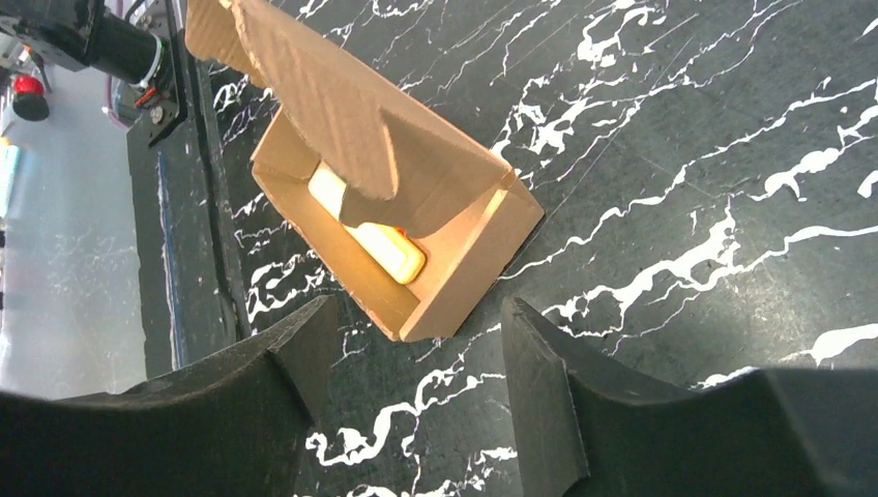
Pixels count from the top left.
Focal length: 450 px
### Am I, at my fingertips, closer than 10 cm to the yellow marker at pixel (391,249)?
no

